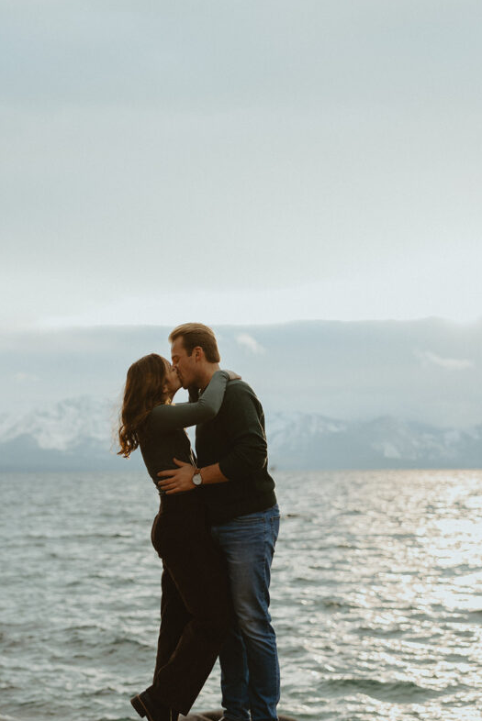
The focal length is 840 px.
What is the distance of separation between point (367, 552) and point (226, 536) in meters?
37.2

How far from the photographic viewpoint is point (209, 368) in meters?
6.51

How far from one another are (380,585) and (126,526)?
32.7m

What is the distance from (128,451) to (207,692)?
1188 centimetres

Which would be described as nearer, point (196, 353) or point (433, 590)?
point (196, 353)

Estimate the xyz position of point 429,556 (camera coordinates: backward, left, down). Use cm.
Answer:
(-4079, -913, 954)

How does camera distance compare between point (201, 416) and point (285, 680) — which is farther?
point (285, 680)

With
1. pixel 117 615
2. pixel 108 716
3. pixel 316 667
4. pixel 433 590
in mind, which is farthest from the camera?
pixel 433 590

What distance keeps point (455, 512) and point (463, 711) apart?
64.9 m

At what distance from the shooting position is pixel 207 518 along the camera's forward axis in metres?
6.45

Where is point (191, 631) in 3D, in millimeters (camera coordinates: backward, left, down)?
(-6427, 383, 2100)

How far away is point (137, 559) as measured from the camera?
127 feet

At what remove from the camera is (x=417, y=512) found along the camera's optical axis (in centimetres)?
7833

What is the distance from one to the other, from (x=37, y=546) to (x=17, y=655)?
85.7 ft

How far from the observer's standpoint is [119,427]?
6473 mm

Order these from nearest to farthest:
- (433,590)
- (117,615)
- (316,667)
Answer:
(316,667) < (117,615) < (433,590)

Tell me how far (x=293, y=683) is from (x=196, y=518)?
41.0 ft

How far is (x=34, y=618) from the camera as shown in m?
24.4

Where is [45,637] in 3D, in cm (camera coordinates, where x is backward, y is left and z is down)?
(-2193, 518, 737)

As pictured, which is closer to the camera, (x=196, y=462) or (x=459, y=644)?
(x=196, y=462)

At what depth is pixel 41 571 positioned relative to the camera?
3477cm

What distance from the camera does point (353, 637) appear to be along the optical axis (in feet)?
72.1

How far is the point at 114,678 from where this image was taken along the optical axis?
18.0 meters
